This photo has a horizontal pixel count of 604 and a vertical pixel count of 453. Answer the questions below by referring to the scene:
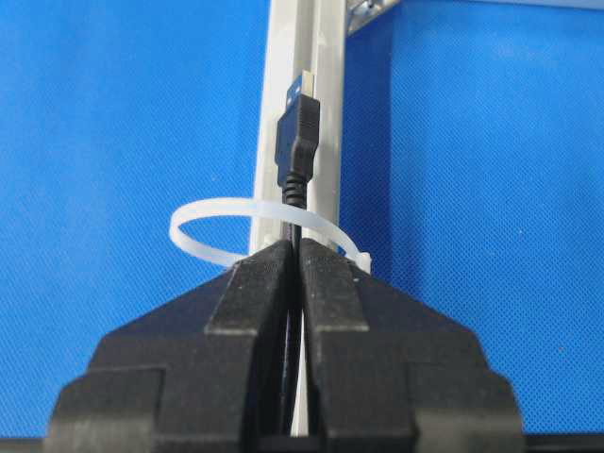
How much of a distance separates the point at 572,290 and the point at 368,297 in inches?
5.86

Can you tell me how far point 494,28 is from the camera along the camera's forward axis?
26.9 centimetres

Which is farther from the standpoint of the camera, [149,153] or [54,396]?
[149,153]

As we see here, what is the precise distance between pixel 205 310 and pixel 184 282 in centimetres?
12.7

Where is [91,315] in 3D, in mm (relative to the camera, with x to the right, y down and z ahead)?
(-74, 29, 219)

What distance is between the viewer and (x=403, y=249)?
0.230 metres

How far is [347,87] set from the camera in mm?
257

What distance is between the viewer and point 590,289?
0.741ft

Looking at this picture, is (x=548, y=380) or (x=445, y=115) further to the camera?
(x=445, y=115)

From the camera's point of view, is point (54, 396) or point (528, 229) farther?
point (528, 229)

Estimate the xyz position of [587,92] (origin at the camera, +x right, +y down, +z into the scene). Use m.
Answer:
(0.122, -0.060, 0.258)

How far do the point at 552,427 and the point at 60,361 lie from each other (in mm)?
170

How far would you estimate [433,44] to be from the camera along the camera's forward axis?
0.873 ft

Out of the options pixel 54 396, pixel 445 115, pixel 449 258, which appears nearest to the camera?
pixel 54 396

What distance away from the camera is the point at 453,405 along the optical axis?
0.075 meters

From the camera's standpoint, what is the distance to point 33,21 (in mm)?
270

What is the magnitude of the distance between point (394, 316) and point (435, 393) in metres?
0.021

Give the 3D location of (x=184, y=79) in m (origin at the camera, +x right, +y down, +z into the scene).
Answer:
(-0.048, -0.066, 0.259)

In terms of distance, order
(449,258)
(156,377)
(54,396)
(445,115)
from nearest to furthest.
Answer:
1. (156,377)
2. (54,396)
3. (449,258)
4. (445,115)

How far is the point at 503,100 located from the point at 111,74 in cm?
16.5

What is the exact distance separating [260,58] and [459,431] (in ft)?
0.725

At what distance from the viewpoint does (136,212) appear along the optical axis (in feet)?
0.771

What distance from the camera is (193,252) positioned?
178 millimetres
